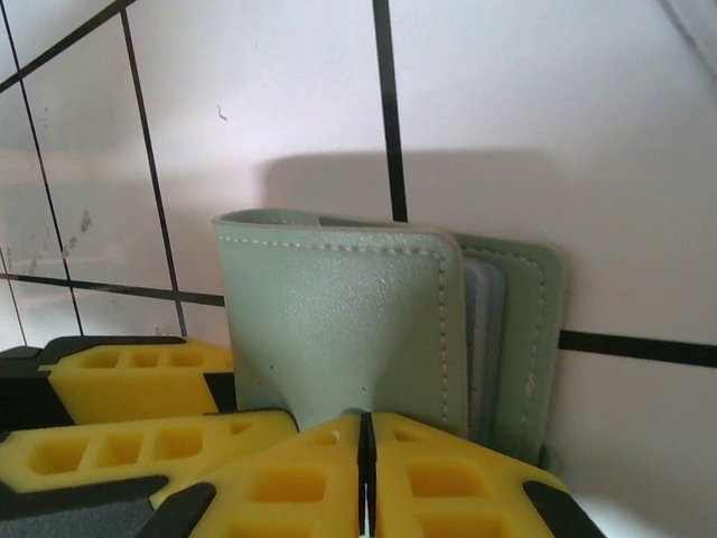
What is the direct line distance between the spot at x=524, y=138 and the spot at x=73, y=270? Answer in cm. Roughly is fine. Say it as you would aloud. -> Twenty-two centimetres.
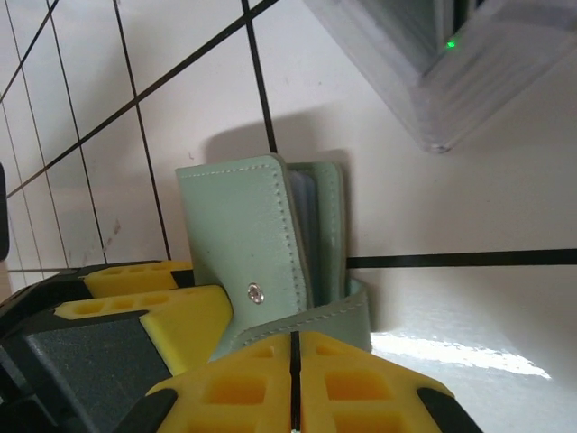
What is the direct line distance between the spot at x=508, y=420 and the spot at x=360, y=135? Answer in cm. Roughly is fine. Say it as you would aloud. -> Nine centimetres.
